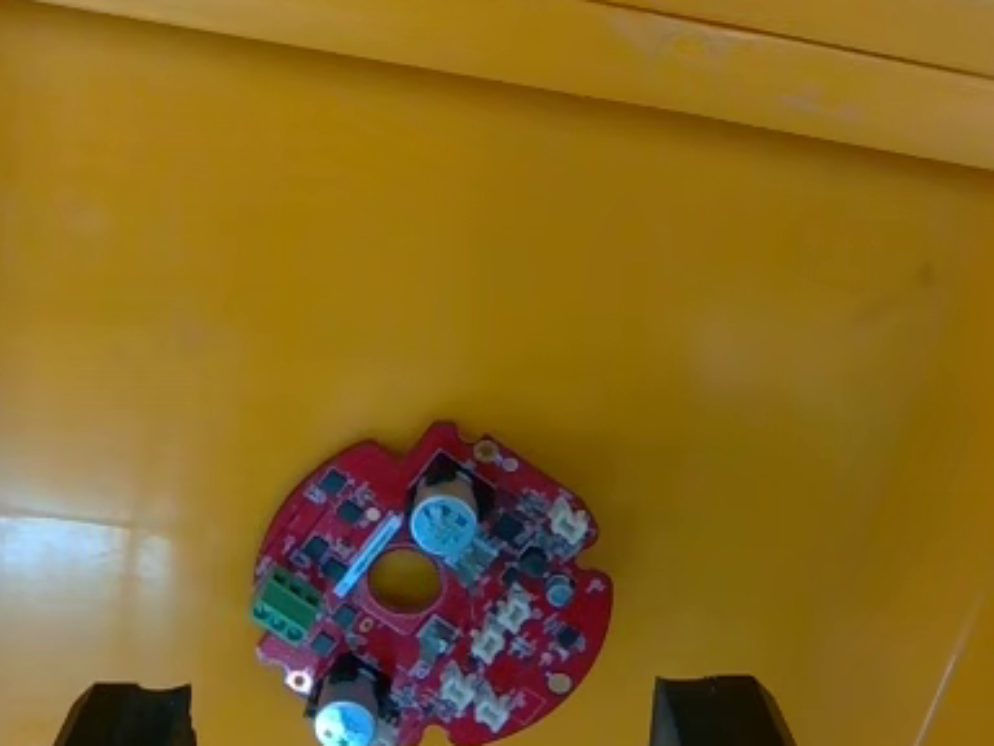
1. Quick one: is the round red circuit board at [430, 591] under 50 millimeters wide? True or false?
False.
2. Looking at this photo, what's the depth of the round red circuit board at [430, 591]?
266 millimeters or so.
